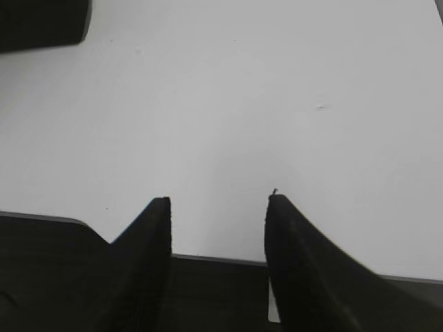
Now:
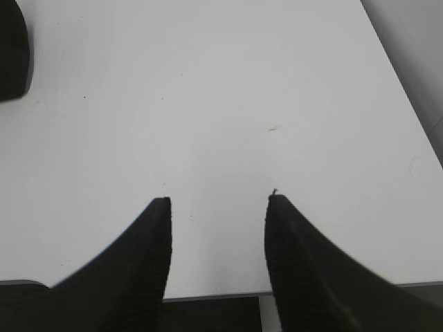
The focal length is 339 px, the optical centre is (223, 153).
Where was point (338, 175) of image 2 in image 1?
[385, 165]
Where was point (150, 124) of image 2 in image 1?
[201, 88]
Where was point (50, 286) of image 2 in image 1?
[93, 227]
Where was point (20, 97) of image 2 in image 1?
[77, 44]
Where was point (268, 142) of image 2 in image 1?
[317, 122]
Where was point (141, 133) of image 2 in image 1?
[191, 95]
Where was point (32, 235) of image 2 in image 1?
[80, 177]
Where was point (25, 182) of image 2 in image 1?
[76, 127]
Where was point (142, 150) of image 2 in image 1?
[191, 112]
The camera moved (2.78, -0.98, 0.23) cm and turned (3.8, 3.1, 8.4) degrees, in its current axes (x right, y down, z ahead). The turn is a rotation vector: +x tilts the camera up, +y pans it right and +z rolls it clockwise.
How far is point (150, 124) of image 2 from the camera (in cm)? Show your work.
Match in image 1: (201, 88)
Lens distortion: small
With the camera's turn undone = (201, 88) rotated by (-3.8, -3.1, -8.4) degrees = (175, 116)
Shift in x = 175 - 150 = 25 px
Pixels from centre = 175 - 223 = -48 px
Depth = (focal length * move right - pixels from centre * move ahead) / shift = (339 * 2.78 - (-48) * 0.23) / 25 = (942.42 - (-11.04)) / 25 = 953.46 / 25 = 38.1 cm
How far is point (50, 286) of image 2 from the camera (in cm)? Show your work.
Match in image 1: (93, 227)
Lens distortion: small
With the camera's turn undone = (93, 227) rotated by (-3.8, -3.1, -8.4) degrees = (83, 273)
Shift in x = 83 - 50 = 33 px
Pixels from centre = 83 - 223 = -140 px
Depth = (focal length * move right - pixels from centre * move ahead) / shift = (339 * 2.78 - (-140) * 0.23) / 33 = (942.42 - (-32.2)) / 33 = 974.62 / 33 = 29.5 cm
